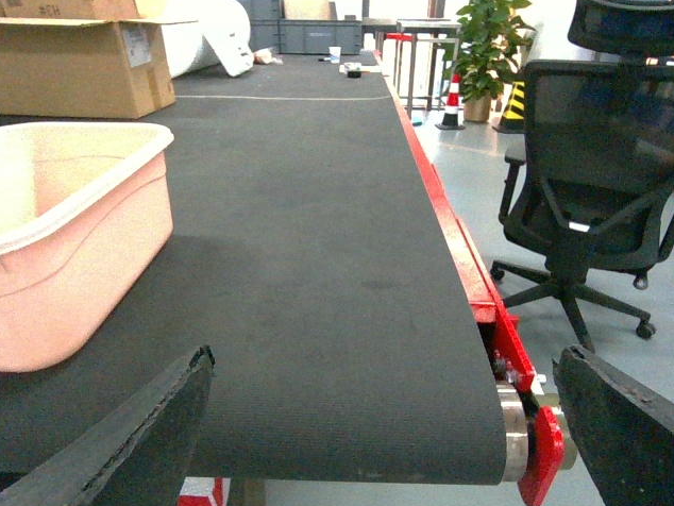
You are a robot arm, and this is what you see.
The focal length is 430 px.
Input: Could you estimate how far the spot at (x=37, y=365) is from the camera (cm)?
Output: 36.1 cm.
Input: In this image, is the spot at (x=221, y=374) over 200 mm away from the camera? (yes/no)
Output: Yes.
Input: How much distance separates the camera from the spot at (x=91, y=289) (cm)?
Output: 39.9 cm.
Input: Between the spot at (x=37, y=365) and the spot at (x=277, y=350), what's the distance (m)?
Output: 0.203 m.
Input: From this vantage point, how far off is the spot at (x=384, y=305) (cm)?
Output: 46.5 cm.
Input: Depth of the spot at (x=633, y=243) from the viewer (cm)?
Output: 136.1 cm.
